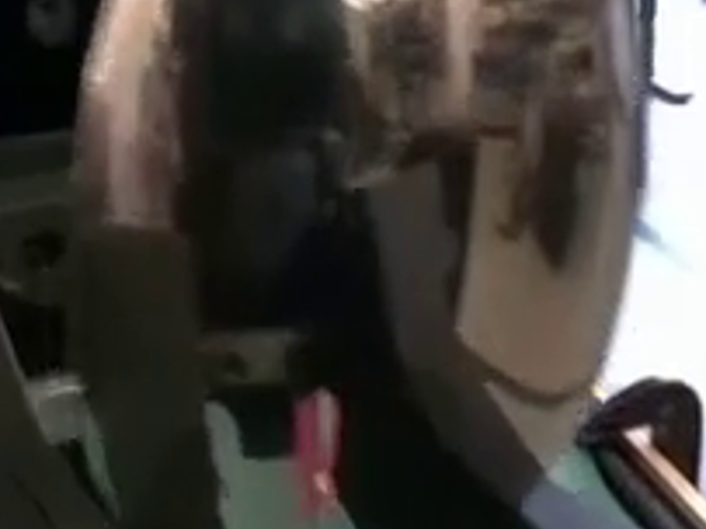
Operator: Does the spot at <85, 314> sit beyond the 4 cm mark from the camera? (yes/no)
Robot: Yes
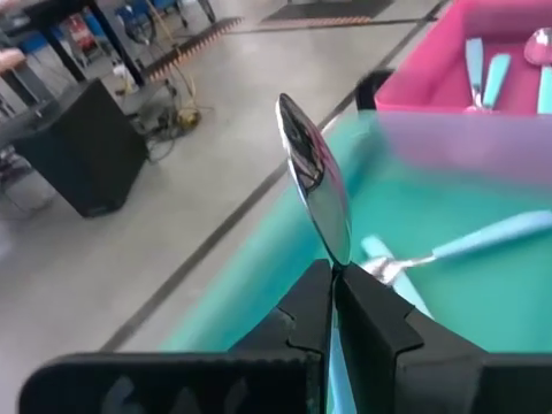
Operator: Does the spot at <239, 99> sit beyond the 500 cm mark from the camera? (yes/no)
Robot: No
